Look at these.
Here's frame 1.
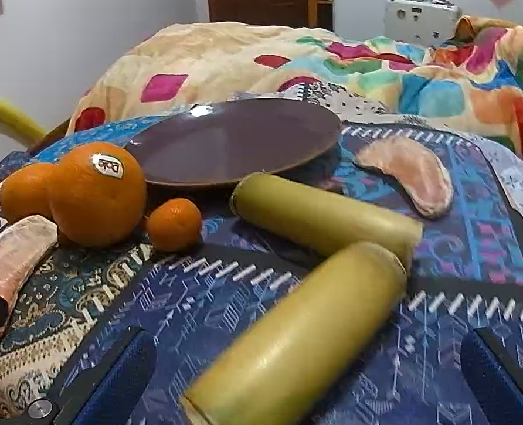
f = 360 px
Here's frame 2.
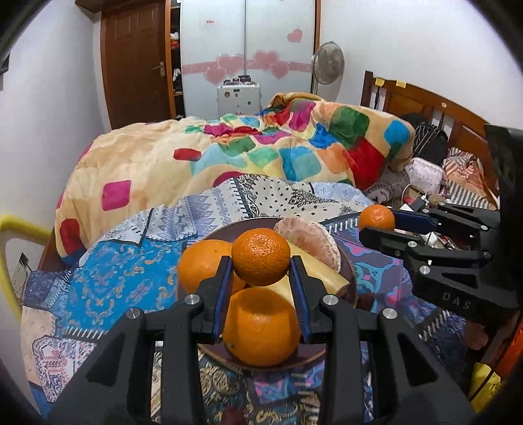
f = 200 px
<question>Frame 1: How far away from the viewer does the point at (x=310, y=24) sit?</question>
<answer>Around 1918 mm</answer>
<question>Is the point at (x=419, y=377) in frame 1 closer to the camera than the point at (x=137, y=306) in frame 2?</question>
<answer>Yes</answer>
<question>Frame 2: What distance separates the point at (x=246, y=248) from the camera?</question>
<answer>Around 113 mm</answer>
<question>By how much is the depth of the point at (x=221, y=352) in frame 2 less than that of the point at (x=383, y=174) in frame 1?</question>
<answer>128 mm</answer>
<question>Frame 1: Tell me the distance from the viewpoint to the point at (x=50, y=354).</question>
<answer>Around 151 mm</answer>
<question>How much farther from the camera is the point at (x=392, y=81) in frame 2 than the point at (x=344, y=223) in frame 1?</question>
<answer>832 mm</answer>
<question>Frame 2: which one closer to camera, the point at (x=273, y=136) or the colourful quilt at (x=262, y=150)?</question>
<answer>The colourful quilt at (x=262, y=150)</answer>
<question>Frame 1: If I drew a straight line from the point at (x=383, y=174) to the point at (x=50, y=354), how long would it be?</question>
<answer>Around 256 mm</answer>
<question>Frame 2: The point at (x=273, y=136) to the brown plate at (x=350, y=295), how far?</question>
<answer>Around 617 mm</answer>
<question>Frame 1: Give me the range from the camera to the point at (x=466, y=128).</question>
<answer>Around 494 mm</answer>
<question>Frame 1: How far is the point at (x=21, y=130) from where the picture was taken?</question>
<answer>Around 1223 mm</answer>
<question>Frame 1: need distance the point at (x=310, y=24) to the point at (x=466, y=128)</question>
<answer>Around 1723 mm</answer>
